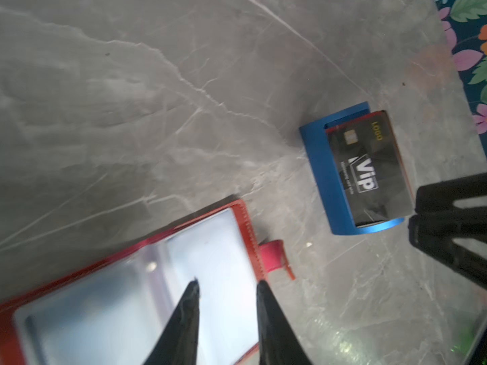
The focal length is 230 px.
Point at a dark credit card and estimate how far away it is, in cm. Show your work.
Pixel: (362, 139)
Opposite edges: (355, 119), (386, 220)
Size in the image = √((386 - 355)² + (220 - 119)²) = 106 px
True size ≈ 8.7 cm
Distance = focal length · true size / size in the image = 230 · 8.7 / 106 = 18.9 cm
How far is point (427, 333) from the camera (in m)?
0.269
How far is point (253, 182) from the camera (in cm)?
19.0
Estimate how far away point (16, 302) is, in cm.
11.7
